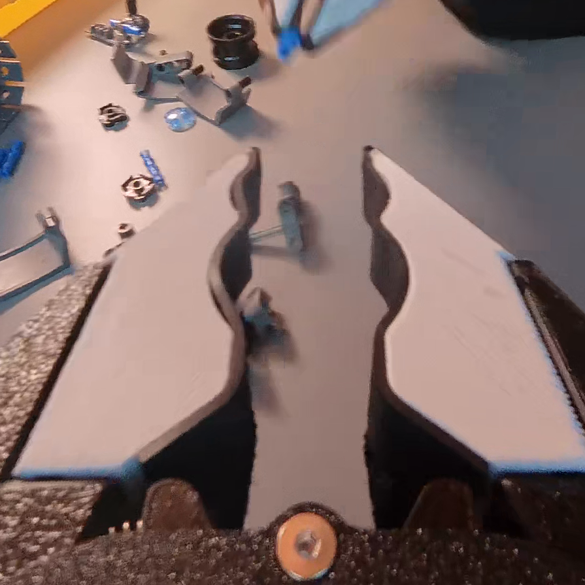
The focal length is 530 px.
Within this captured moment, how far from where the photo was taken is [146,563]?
56 mm

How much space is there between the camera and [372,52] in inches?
12.12

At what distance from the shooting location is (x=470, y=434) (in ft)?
0.23

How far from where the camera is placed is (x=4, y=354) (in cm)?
8.2

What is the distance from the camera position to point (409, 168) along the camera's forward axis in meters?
0.25

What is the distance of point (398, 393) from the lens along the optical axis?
7.4cm

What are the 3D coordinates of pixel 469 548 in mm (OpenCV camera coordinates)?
(18, 24, 56)

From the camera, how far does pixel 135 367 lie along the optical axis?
0.08m

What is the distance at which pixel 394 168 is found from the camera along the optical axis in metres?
0.12

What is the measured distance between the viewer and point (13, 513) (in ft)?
0.21
